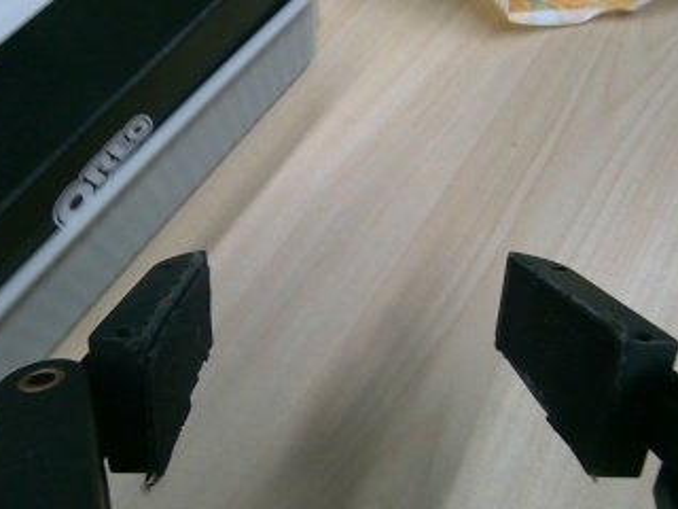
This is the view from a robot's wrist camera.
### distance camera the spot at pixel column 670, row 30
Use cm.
Approximately 20.8 cm.

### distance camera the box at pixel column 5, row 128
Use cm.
Approximately 12.1 cm.

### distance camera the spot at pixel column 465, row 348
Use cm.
Approximately 15.4 cm.

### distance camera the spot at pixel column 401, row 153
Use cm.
Approximately 18.5 cm.

